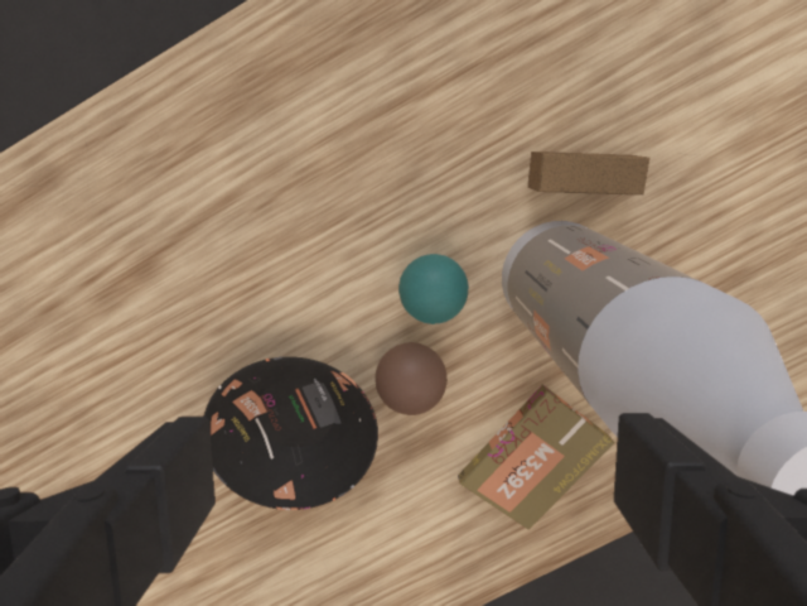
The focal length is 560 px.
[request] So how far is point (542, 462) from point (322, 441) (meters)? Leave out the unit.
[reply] 0.145
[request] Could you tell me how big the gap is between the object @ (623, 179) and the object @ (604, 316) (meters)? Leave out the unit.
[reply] 0.019
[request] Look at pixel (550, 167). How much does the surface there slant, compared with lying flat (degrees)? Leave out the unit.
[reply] 0
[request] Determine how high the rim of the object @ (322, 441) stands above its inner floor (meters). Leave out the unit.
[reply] 0.028
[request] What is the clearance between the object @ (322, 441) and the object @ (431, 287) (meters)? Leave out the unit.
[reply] 0.049
